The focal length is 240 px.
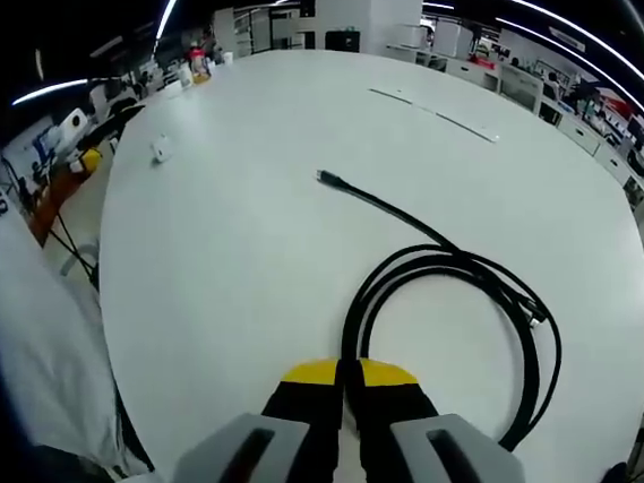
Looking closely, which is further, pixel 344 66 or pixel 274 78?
pixel 344 66

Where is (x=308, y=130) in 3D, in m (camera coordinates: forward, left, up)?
(0.317, 0.023, 0.159)

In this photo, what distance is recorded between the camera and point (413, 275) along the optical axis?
0.529ft

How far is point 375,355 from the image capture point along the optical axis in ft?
0.427

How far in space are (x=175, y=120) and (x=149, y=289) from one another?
510mm

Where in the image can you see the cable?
(471,277)

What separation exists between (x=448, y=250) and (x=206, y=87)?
97.3 cm

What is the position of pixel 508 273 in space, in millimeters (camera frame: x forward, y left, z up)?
(151, -152, -24)

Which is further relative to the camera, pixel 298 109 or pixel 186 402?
pixel 298 109

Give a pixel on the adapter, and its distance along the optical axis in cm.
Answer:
(161, 149), 29.7 cm

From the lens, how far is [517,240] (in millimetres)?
176

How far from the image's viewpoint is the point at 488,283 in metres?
0.148

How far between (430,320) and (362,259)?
0.066 metres

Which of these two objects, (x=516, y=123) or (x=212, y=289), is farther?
(x=516, y=123)

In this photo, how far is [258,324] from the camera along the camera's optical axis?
0.148m

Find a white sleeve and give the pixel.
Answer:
(41, 354)

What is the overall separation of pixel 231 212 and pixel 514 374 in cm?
27.3

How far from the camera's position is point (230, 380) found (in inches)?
4.89

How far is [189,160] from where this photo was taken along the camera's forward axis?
0.992ft

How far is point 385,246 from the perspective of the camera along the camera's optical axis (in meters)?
0.181
